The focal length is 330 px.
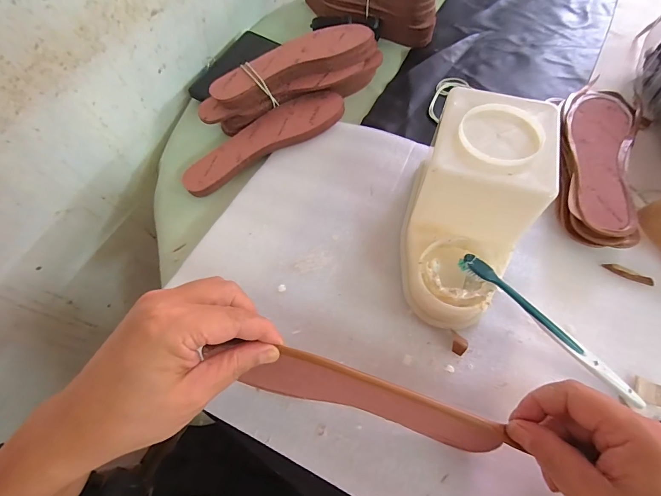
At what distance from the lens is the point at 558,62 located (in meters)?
0.522

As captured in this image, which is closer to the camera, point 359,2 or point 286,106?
point 286,106

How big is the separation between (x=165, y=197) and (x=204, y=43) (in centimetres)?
27.1

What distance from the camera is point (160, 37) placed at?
457 mm

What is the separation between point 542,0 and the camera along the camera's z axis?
0.602 m

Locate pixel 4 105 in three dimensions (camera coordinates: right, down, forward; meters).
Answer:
(-0.328, -0.143, 0.335)

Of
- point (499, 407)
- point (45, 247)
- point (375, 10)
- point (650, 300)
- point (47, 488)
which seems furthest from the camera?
point (375, 10)

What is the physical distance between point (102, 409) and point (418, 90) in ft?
1.675

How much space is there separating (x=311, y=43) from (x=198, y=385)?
456mm

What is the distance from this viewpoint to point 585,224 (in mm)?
334

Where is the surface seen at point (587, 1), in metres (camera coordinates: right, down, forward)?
(0.453, -0.433, 0.587)

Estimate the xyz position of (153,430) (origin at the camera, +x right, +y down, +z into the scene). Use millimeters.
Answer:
(-103, 106, 194)

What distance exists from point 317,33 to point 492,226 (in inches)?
15.09

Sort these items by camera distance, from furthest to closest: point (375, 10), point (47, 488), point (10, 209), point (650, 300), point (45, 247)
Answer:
point (375, 10) → point (45, 247) → point (10, 209) → point (650, 300) → point (47, 488)

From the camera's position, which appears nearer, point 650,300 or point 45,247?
point 650,300

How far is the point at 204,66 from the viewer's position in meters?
0.538

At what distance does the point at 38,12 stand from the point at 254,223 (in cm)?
29.3

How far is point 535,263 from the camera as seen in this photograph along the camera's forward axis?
346mm

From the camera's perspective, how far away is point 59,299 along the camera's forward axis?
0.468m

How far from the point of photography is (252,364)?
233mm

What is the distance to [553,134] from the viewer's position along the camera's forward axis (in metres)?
0.281

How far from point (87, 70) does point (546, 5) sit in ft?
2.399

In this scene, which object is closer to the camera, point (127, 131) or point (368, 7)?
point (127, 131)
